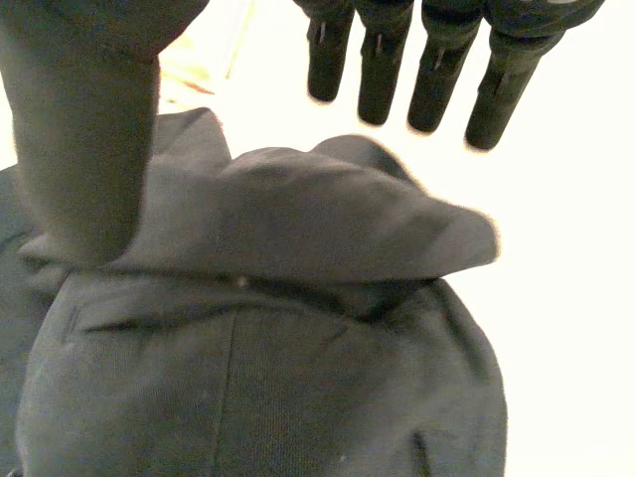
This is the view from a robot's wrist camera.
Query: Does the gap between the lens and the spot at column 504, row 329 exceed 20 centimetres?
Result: Yep.
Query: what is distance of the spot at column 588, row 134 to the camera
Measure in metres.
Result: 0.557 metres.
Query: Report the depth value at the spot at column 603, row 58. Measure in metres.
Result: 0.539 metres.
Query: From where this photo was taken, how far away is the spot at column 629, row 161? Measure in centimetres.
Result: 53.5 centimetres.
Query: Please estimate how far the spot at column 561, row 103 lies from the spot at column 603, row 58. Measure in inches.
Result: 2.8 inches.
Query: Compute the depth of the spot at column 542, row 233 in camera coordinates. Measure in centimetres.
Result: 60.1 centimetres.
